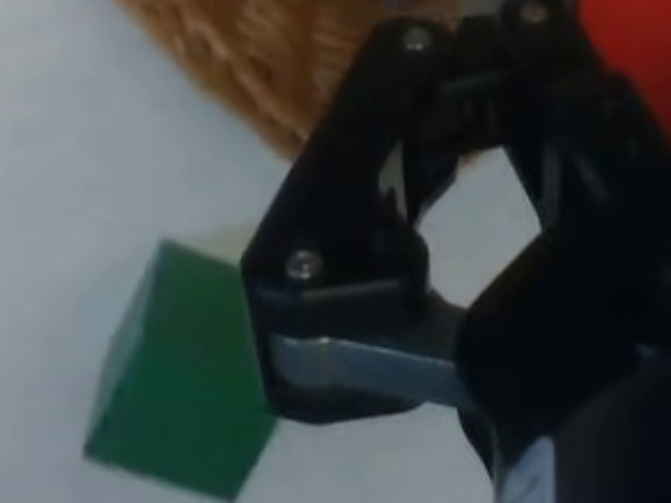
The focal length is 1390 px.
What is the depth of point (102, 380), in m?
0.443
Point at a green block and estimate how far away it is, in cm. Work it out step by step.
Pixel: (182, 416)
Edge pixels: (163, 481), (230, 264)
Span in pixels = sqrt((230 - 163)**2 + (481 - 264)**2) = 227 px
True span ~ 6.8 cm
Depth = focal length * true span / span in pixels = 1390 * 6.8 / 227 = 41.6 cm
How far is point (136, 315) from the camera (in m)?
0.426
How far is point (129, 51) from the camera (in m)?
0.408
